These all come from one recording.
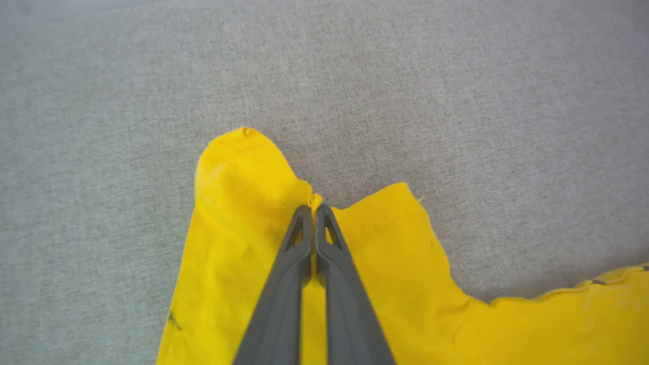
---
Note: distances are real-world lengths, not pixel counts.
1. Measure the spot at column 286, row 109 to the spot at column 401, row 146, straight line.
0.069 meters
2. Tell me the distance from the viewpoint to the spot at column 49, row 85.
0.147 meters
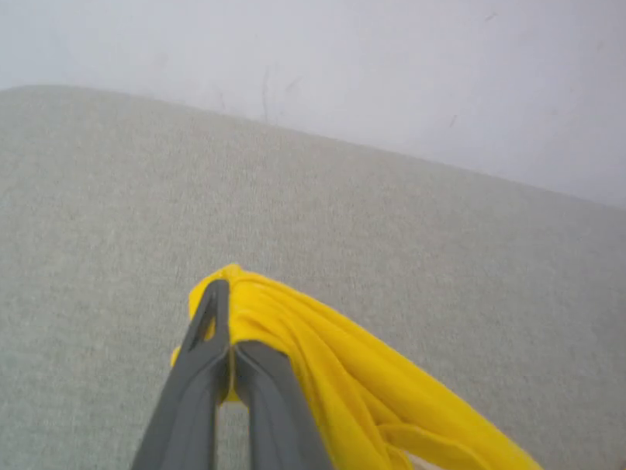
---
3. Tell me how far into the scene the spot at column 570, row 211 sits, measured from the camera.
0.398 meters
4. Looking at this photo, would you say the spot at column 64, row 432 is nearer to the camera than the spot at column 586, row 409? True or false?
True
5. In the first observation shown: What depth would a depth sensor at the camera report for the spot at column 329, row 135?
0.142 meters
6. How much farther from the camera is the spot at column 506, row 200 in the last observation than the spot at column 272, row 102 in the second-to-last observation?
0.237 meters
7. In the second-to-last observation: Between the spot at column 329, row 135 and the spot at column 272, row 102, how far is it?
0.039 meters
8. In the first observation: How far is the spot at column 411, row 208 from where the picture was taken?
0.135 meters
